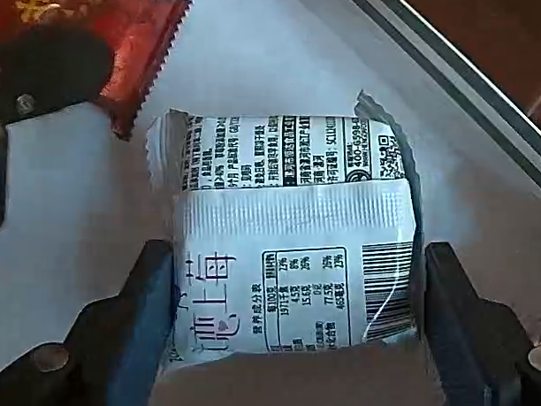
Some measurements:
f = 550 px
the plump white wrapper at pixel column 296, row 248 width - 2.1 inches.
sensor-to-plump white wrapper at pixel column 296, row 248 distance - 4.3 inches.
